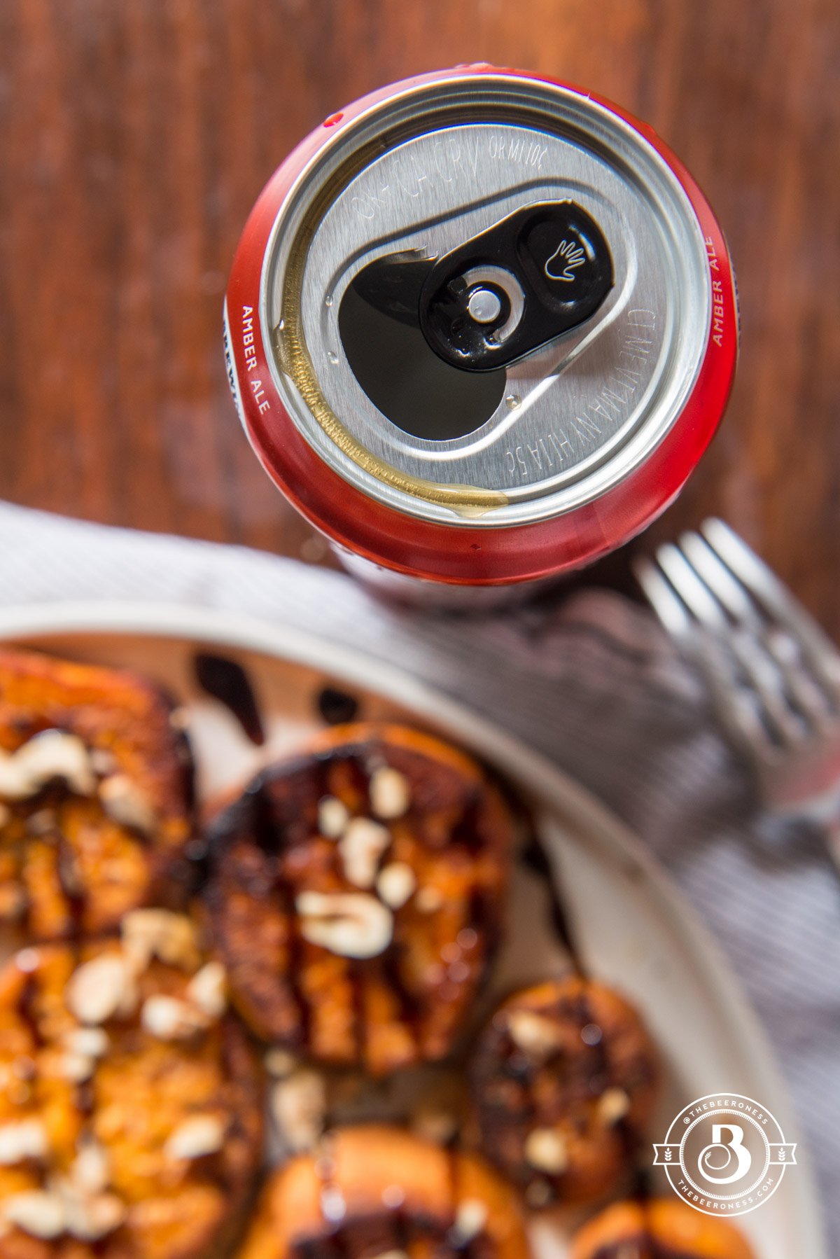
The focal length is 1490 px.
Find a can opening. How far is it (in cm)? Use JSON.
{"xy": [409, 356], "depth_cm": 18.2}
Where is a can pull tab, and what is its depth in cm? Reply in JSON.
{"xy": [515, 287], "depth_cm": 18.2}
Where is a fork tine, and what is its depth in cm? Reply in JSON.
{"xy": [707, 655], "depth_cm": 26.1}
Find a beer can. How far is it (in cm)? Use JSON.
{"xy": [481, 329], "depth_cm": 18.2}
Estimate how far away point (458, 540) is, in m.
0.184
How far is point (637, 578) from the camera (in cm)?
26.6
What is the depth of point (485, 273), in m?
0.183
